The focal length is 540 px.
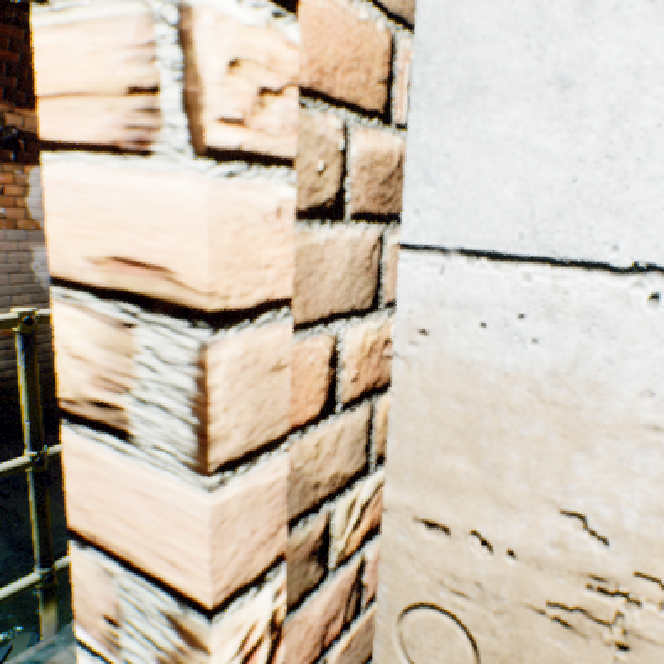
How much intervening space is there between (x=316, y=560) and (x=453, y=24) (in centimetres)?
58

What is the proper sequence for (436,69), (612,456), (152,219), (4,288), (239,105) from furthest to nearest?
1. (4,288)
2. (436,69)
3. (612,456)
4. (152,219)
5. (239,105)

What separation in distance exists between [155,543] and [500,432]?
35 centimetres

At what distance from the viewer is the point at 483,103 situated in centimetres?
53

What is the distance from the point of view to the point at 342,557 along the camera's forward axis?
24.6 inches

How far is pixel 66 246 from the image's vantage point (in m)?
0.45

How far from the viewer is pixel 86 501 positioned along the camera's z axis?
49 centimetres

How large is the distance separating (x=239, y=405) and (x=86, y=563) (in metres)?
0.24

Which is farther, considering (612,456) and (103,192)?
(612,456)

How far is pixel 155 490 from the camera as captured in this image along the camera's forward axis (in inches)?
16.9

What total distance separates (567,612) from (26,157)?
542 cm

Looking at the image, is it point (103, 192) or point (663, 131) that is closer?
point (103, 192)

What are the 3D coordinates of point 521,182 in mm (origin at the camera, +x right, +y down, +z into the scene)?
(194, -151, 523)

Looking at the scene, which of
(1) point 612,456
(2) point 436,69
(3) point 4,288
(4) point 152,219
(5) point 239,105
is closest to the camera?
(5) point 239,105

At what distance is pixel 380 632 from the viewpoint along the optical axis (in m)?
0.72

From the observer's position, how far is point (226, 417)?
393 mm

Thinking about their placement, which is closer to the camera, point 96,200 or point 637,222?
point 96,200

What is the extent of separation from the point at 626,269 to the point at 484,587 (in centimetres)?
40

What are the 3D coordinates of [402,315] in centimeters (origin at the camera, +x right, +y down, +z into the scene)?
(9, -2, 63)

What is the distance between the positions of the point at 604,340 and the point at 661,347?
0.05 meters

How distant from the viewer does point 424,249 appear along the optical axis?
60 cm

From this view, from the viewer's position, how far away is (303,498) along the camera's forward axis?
54 cm

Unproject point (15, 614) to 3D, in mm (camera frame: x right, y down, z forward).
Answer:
(-1928, 1758, 3640)
